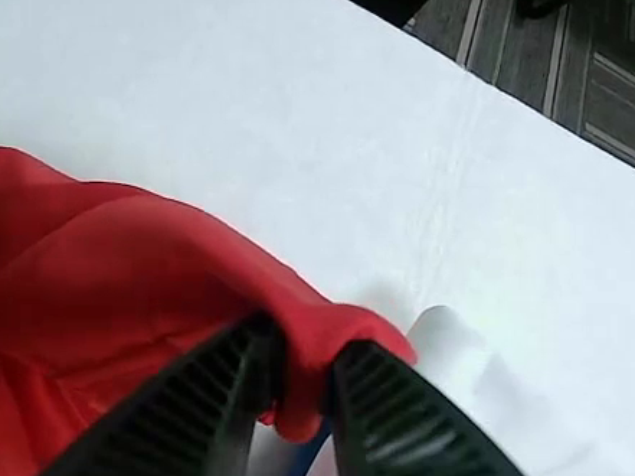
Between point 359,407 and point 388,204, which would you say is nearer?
point 359,407

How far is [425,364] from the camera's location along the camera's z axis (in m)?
0.24

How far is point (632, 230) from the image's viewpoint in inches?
14.64

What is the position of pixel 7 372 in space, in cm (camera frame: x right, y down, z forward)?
(-9.0, 3.9, 19.3)

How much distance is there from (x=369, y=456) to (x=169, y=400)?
3.4cm

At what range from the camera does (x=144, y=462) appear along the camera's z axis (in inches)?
3.63

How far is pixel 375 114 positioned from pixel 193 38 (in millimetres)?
97

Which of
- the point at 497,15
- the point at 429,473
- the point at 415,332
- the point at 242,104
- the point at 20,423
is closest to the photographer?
the point at 429,473

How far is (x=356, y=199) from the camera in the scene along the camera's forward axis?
311mm

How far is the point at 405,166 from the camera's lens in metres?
0.33

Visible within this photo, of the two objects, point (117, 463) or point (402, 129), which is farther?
point (402, 129)

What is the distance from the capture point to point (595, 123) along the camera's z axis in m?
1.47

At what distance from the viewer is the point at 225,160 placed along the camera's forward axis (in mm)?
294

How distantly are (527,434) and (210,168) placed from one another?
17.1cm

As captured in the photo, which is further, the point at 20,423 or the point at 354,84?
the point at 354,84

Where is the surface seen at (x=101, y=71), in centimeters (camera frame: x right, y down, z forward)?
(-9.5, -7.3, 28.9)

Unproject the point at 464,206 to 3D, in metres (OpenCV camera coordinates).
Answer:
(0.076, -0.016, 0.333)

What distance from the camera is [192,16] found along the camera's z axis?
0.32m

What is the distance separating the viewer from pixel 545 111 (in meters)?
1.43

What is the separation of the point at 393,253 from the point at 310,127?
7.4 cm

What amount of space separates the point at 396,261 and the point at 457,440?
0.21 m

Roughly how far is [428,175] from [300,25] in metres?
0.10

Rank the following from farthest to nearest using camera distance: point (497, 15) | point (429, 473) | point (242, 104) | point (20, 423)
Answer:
point (497, 15) > point (242, 104) > point (20, 423) > point (429, 473)
